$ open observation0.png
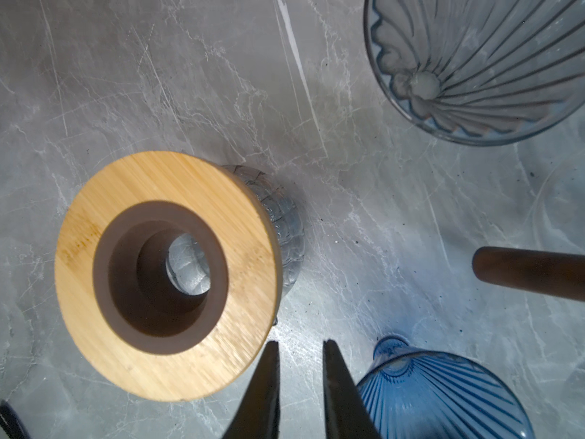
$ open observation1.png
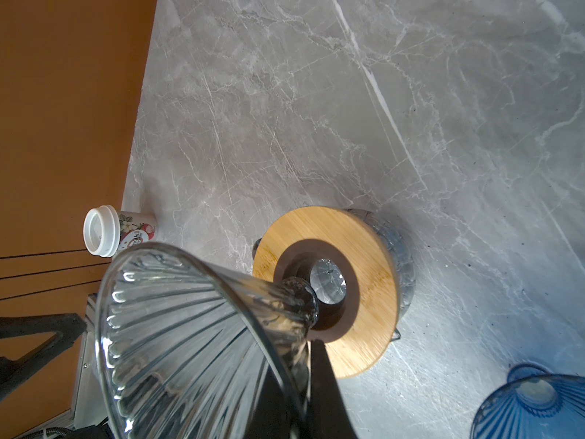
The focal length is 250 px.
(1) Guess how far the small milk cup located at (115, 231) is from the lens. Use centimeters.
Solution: 36.5 cm
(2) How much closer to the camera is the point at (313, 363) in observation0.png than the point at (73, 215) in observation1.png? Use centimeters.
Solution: 27.6 cm
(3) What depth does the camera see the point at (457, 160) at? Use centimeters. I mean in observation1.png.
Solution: 20.2 cm
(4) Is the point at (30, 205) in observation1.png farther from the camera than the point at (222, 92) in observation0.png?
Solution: Yes
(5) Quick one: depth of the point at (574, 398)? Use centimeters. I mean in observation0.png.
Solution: 17.8 cm
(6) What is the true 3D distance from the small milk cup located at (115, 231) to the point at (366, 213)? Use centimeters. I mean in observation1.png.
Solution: 34.9 cm
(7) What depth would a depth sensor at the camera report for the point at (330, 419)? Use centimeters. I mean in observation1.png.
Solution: 6.1 cm
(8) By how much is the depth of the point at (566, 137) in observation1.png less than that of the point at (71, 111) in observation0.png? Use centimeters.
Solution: 6.7 cm
